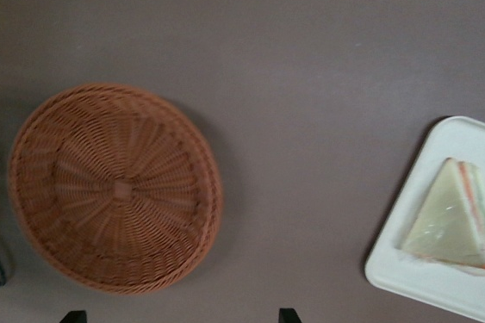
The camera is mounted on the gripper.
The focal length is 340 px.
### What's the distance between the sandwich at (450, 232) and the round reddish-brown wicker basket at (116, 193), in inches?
19.1 inches

